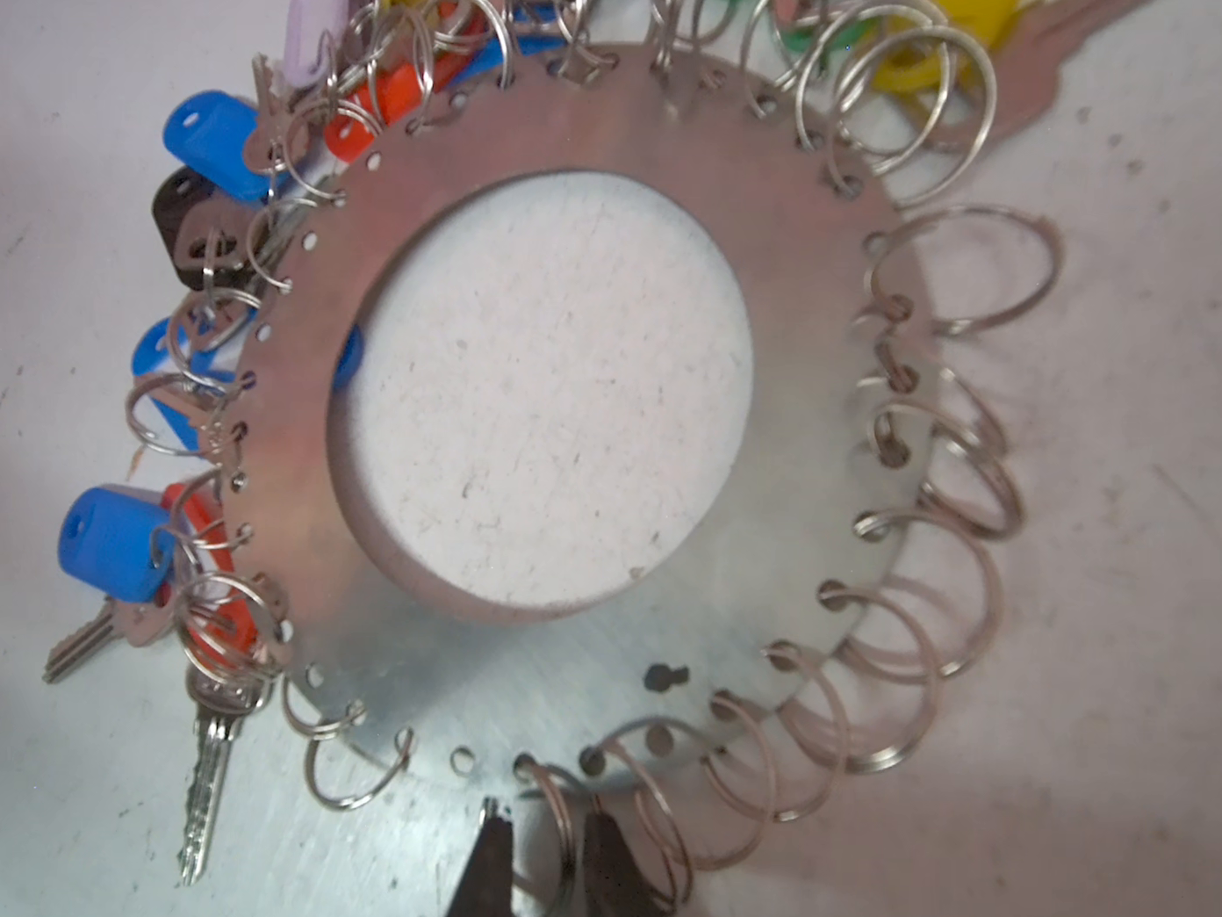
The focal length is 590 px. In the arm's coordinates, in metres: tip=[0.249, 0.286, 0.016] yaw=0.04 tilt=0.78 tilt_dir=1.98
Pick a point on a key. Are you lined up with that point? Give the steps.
Key: at (1057, 25)
Where the gripper would land, going straight down: (554, 846)
Error right in the image: about 0.089 m
Error up in the image: about 0.126 m
Image right, in the arm's axes = (cos(yaw), sin(yaw)) = (cos(0.04), sin(0.04)) = (0.999, 0.040)
Image up, in the arm's axes = (-sin(yaw), cos(yaw)) = (-0.040, 0.999)
Move = error right * image right + error up * image up = 0.089 * (0.999, 0.040) + 0.126 * (-0.040, 0.999) = (0.084, 0.129) m
New position = tip + move = (0.249, 0.286) + (0.084, 0.129) = (0.333, 0.415) m
Distance to move = sqrt(0.084^2 + 0.129^2) = 0.154 m
Lined up (within 0.02 m)? 0.154 >= 0.02, so no
